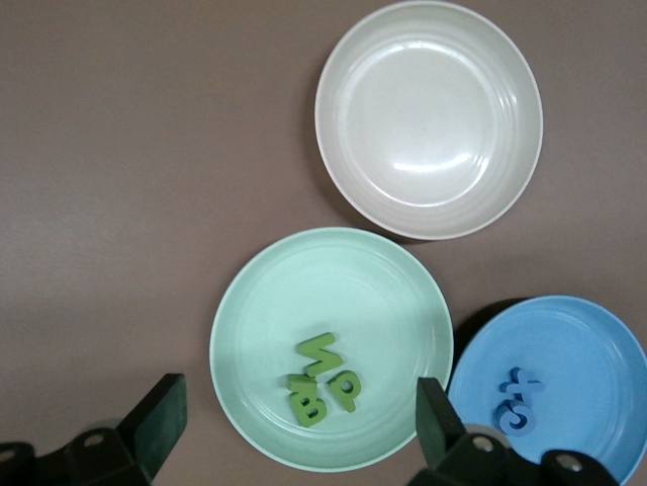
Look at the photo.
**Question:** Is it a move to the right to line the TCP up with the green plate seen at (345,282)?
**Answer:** yep

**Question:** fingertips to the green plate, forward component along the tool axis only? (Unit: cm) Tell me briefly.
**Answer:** 17.4 cm or so.

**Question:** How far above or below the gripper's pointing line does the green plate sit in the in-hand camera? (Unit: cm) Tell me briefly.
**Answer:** 1.7 cm up in the wrist view.

